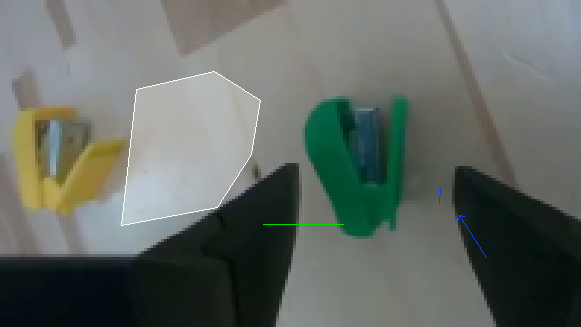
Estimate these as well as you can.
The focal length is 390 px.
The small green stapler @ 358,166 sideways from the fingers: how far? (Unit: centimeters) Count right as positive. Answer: -0.6
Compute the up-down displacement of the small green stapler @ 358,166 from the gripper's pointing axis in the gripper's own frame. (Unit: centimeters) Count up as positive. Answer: 0.5
